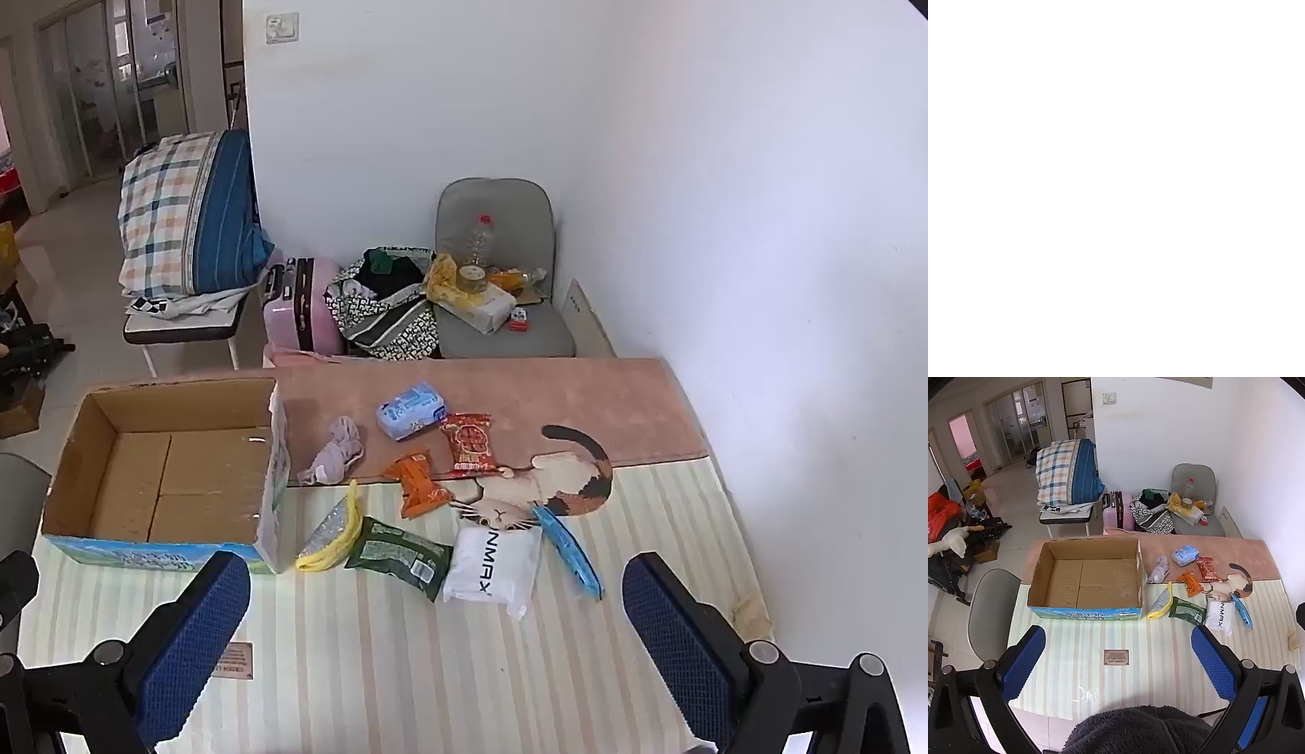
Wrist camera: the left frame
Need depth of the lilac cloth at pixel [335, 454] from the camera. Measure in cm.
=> Approximately 62.8 centimeters
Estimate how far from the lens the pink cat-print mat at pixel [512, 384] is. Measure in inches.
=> Approximately 32.5 inches
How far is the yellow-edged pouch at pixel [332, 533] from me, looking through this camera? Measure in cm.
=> Approximately 57.3 centimeters
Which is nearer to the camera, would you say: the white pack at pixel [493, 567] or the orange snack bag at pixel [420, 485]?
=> The white pack
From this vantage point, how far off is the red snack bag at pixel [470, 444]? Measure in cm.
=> Approximately 68.3 centimeters
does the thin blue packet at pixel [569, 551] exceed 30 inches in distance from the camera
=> No
